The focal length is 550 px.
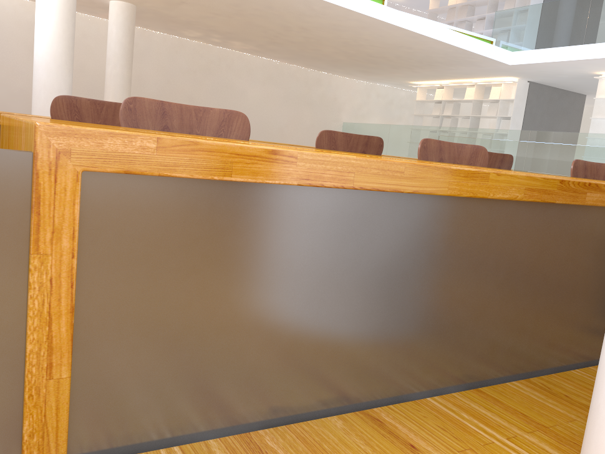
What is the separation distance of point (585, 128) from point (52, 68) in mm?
12465

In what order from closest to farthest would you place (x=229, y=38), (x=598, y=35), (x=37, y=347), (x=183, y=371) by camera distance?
(x=37, y=347), (x=183, y=371), (x=598, y=35), (x=229, y=38)

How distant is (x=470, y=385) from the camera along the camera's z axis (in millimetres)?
1055

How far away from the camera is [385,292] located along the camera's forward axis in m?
0.90

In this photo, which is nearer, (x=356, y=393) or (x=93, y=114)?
(x=356, y=393)

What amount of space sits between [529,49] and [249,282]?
9.75 metres

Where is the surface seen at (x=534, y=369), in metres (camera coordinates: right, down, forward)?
(0.48, 0.30, 1.15)

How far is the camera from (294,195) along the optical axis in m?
0.78

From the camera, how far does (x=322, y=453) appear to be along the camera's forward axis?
2.52 feet

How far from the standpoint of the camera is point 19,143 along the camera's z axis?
772 millimetres

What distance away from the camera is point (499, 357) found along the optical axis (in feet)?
3.56

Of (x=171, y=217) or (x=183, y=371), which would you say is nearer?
(x=171, y=217)

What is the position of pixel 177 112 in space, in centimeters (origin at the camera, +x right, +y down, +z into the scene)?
(-36, -33, 159)

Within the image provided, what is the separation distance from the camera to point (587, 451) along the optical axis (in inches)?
28.4

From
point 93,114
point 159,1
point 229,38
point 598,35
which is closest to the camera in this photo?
point 93,114

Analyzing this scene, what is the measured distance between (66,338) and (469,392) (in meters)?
0.72

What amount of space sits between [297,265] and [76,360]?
317 millimetres

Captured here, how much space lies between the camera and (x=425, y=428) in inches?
34.3

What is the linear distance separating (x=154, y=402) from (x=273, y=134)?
1237 cm

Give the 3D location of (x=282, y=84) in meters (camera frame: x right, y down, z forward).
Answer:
(-0.47, -3.28, 12.73)

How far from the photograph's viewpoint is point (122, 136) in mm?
638

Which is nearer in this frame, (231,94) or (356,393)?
(356,393)

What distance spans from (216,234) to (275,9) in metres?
8.64
